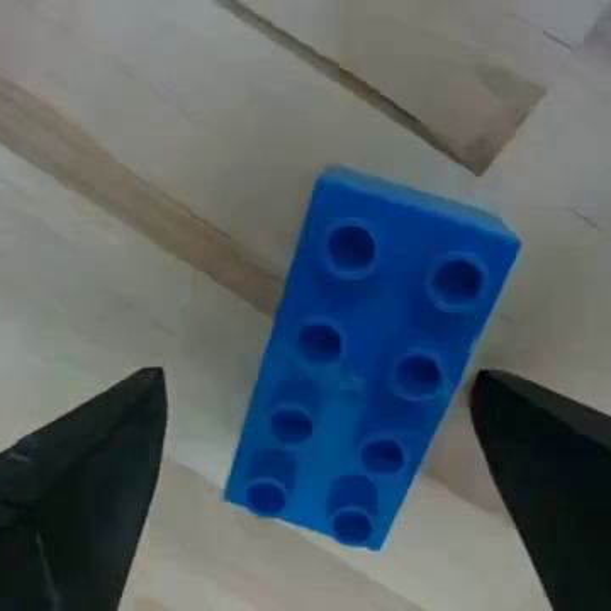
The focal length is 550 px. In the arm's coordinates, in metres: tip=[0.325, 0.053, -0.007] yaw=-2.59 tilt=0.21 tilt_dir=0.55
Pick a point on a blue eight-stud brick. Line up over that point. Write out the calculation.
Blue eight-stud brick: at (374, 382)
Where the gripper would land: (336, 394)
Gap right in the picture ≈ 0.008 m
Gap up in the picture ≈ 0.013 m
Picture right, in the arm's axes = (cos(yaw), sin(yaw)) = (cos(-2.59), sin(-2.59)) = (-0.852, -0.524)
Picture up, in the arm's axes = (-sin(yaw), cos(yaw)) = (0.524, -0.852)
Move = gap right · picture right + gap up · picture up = 0.008 · (-0.852, -0.524) + 0.013 · (0.524, -0.852) = (0.000, -0.015) m
Goal = tip + move = (0.325, 0.053) + (0.000, -0.015) = (0.325, 0.038) m
Length of the move = √(0.000² + (-0.015)²) = 0.015 m
Lined up already (within 0.02 m)? 0.015 < 0.02, so yes
